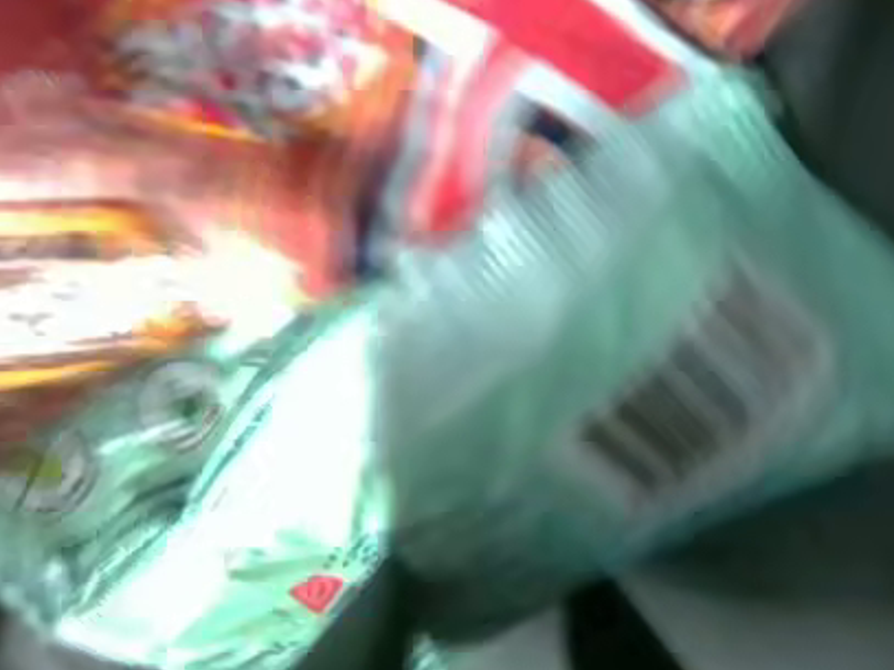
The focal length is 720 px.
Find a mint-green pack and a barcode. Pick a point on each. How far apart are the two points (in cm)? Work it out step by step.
Mint-green pack: pixel (671, 343), depth ~ 9.1 cm
Barcode: pixel (706, 407), depth ~ 9.2 cm
Difference in the image plane ~ 0.9 cm
Depth difference = 9.2 - 9.1 = 0.1 cm
Distance = sqrt(difference in the image plane**2 + depth difference**2) = sqrt(0.9**2 + 0.1**2) = 0.9 cm
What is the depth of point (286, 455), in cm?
9.8
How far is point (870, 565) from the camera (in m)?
0.096
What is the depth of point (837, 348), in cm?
9.0
